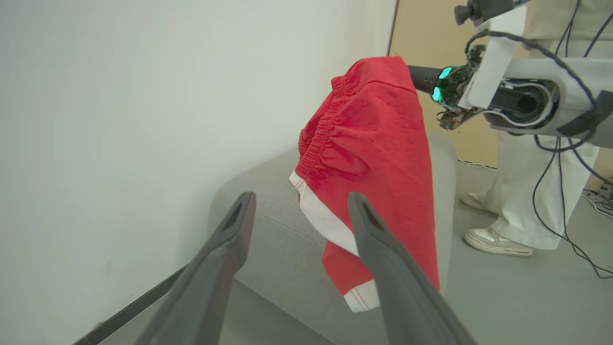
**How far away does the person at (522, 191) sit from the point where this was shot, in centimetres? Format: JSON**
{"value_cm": 77.8}

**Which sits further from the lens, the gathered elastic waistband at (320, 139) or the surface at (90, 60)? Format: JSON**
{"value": "surface at (90, 60)"}

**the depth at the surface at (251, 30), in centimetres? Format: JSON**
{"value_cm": 61.5}

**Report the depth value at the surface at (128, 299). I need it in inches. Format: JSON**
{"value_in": 22.5}

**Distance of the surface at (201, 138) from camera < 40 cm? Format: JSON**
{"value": false}

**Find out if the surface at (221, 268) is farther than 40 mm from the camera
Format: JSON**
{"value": true}

